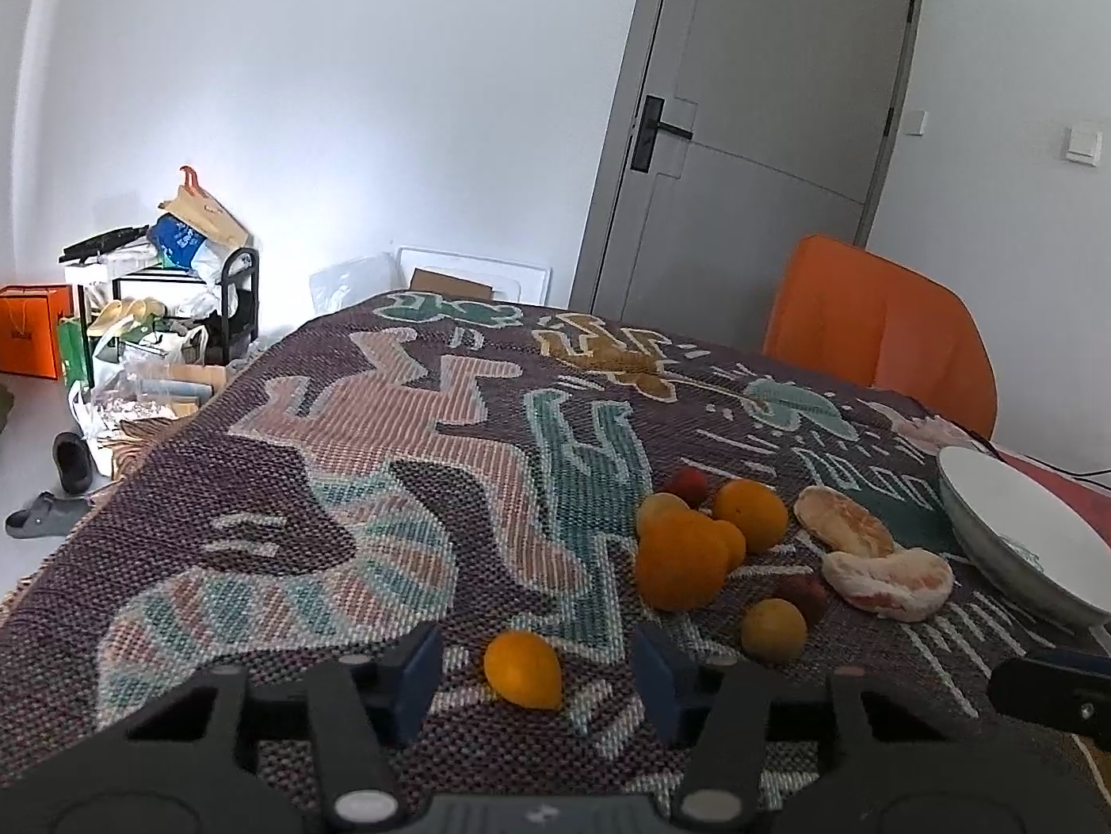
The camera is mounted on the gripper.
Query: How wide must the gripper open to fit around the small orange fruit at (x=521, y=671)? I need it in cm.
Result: 2.5 centimetres
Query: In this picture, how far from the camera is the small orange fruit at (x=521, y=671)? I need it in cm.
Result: 17.4 centimetres
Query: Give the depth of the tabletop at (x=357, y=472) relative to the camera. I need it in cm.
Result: 26.5 centimetres
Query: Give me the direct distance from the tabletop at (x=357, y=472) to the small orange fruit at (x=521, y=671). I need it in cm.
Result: 13.6 centimetres
